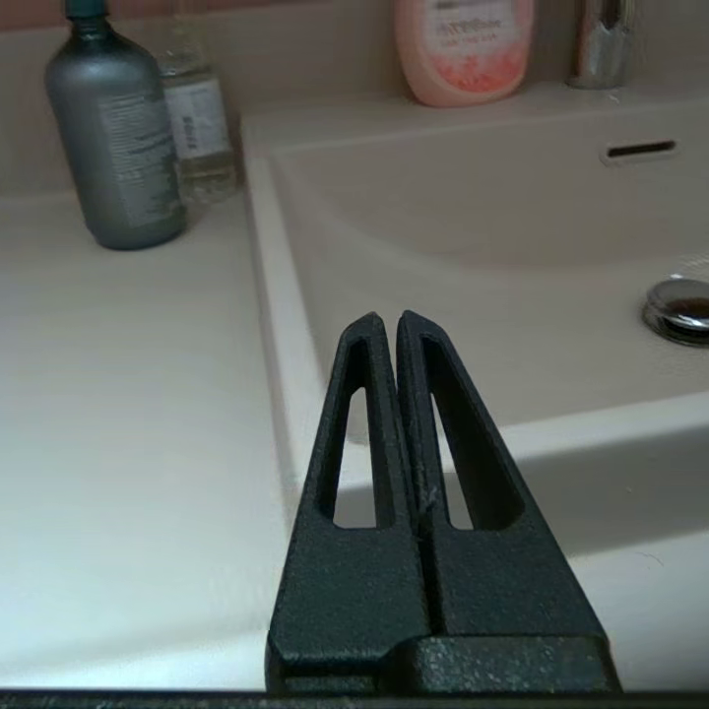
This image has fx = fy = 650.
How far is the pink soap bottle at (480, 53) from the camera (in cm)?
53.9
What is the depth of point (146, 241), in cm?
46.5
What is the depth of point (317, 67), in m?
0.557
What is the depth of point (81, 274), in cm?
44.8
